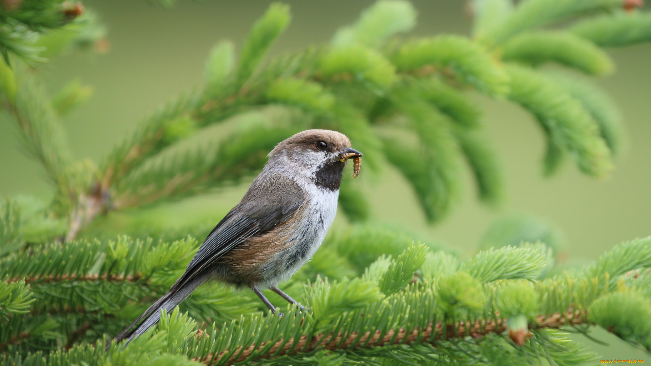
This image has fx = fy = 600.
- Looking at the spruce branch at pixel x=558, y=51, how wide is it (cm)?
- 1.5 cm
